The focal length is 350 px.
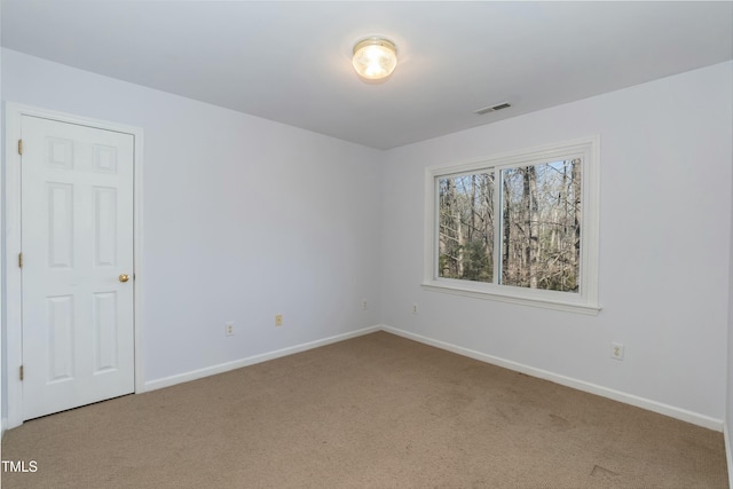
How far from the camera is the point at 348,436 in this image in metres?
2.24

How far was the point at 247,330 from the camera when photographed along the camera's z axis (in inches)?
136

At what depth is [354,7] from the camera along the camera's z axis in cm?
179

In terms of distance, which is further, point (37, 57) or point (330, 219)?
point (330, 219)

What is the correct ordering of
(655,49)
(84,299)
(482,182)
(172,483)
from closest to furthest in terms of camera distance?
(172,483) → (655,49) → (84,299) → (482,182)

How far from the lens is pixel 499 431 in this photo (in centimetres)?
230

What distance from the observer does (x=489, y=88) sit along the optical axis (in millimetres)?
2729

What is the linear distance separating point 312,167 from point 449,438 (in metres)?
2.96

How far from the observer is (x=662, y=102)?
2.52 metres

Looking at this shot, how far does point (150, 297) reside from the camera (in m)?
2.85

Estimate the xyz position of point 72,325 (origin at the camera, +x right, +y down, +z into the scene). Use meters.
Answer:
(-2.14, 0.59, 2.53)

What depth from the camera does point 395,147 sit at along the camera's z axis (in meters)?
4.52

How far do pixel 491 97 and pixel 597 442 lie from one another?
8.53ft

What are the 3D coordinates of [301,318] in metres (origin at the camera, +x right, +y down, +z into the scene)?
(-0.72, 0.83, 3.87)

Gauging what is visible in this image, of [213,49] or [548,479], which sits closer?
[548,479]

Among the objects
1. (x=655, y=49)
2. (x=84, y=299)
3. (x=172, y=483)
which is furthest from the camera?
(x=84, y=299)

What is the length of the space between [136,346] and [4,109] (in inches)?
72.8

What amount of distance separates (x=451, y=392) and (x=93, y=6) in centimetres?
343

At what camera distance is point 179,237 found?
9.82 ft

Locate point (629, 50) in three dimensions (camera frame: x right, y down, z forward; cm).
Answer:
(164, -121, 216)

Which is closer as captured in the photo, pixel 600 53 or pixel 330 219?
pixel 600 53

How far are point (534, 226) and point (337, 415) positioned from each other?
2457 millimetres

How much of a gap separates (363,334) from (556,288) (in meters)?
2.33
